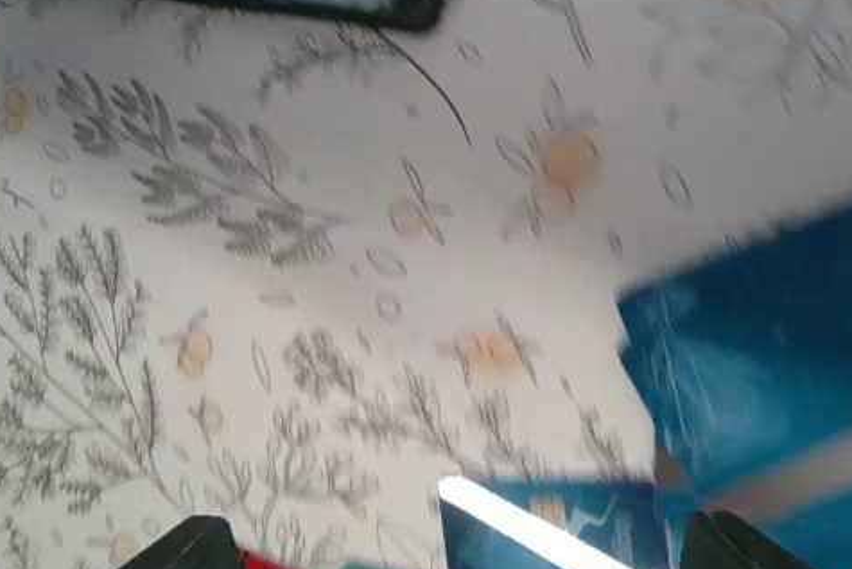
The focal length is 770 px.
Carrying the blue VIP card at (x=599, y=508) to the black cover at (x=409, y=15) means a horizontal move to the left in the frame.
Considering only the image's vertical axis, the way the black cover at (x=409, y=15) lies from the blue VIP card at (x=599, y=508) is up.
